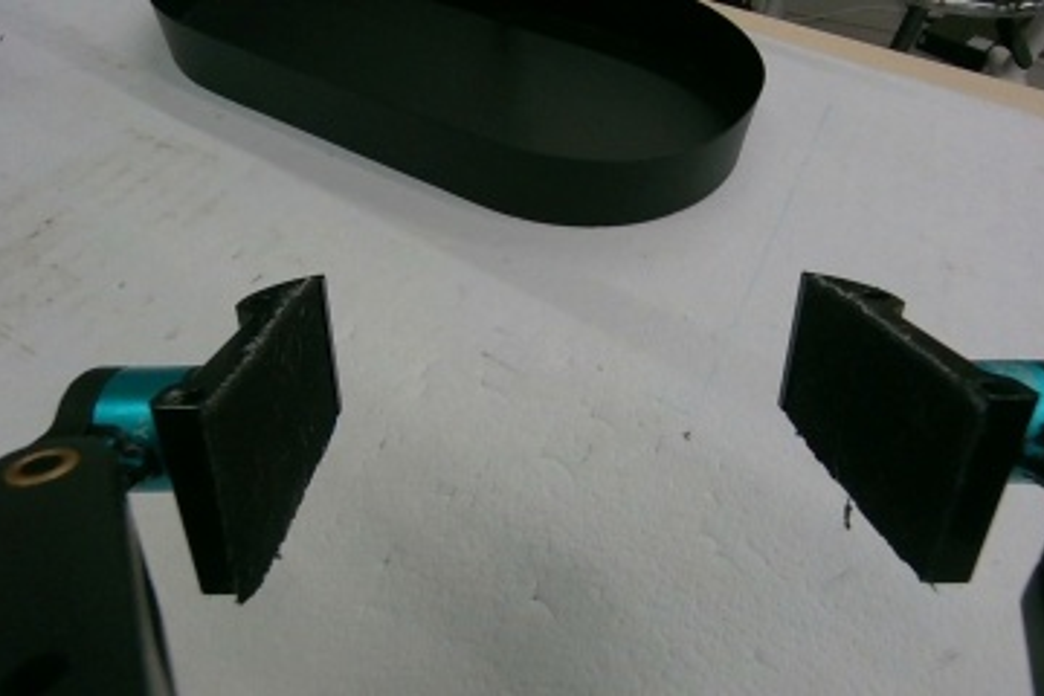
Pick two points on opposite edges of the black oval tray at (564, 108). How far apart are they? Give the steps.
Physical size ≈ 21.0 cm
Edges: (262, 113), (749, 113)
Size in pixels = 749 − 262 = 487 px
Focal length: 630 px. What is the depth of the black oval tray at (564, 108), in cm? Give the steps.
Depth = focal length × physical size / size in pixels = 630 × 21.0 / 487 = 27.2 cm
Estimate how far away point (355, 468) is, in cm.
17.1
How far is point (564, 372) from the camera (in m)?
0.19
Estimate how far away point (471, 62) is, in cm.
30.9
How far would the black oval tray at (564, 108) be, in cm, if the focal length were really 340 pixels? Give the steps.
Depth = focal length × physical size / size in pixels = 340 × 21.0 / 487 = 14.7 cm
